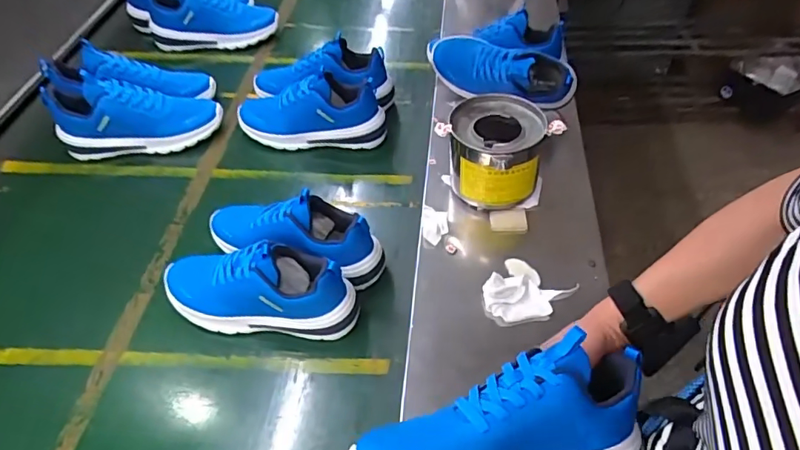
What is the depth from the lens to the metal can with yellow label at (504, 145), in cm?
76.6
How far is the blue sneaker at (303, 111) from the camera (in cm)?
89.4
